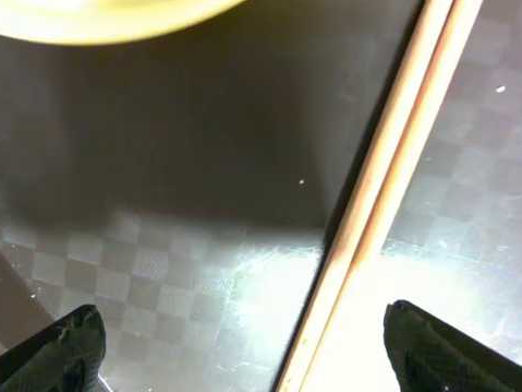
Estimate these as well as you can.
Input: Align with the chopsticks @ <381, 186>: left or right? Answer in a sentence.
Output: The chopsticks @ <381, 186> lies to the gripper's right.
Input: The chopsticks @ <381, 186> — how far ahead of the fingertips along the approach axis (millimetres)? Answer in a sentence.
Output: Moving straight along its axis, the tool tip reaches the level of the chopsticks @ <381, 186> after 41 mm.
